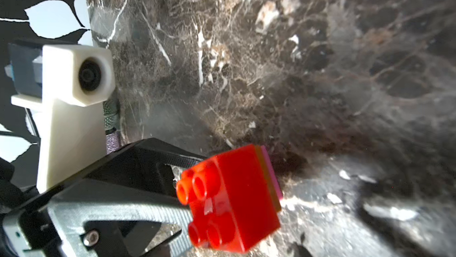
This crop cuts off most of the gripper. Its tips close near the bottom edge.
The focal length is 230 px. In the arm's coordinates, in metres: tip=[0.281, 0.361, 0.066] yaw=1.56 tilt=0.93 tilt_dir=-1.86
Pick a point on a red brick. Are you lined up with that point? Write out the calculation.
Red brick: pixel (234, 199)
Spot straight below the gripper: (303, 207)
Offset right in the picture ≈ -0.003 m
Offset up in the picture ≈ 0.020 m
Picture right, in the arm's axes = (cos(yaw), sin(yaw)) = (cos(1.56), sin(1.56)) = (0.011, 1.000)
Picture up, in the arm's axes = (-sin(yaw), cos(yaw)) = (-1.000, 0.011)
Move = offset right × picture right + offset up × picture up = -0.003 × (0.011, 1.000) + 0.020 × (-1.000, 0.011) = (-0.020, -0.003) m
Target = tip + move = (0.281, 0.361) + (-0.020, -0.003) = (0.261, 0.358) m
Length of the move = √((-0.020)² + (-0.003)²) = 0.02022 m
Lined up (within 0.02 m)? 0.02022 ≥ 0.02, so no
